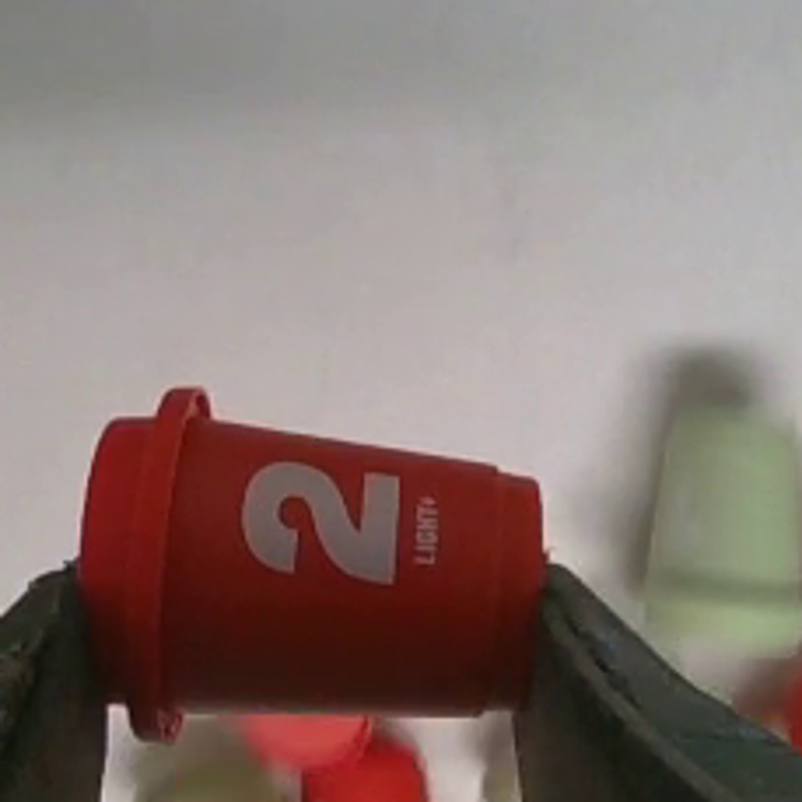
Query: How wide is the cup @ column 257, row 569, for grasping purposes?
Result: 1.0 inches
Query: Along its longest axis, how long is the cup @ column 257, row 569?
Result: 1.7 inches
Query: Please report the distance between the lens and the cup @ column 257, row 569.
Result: 4.9 inches
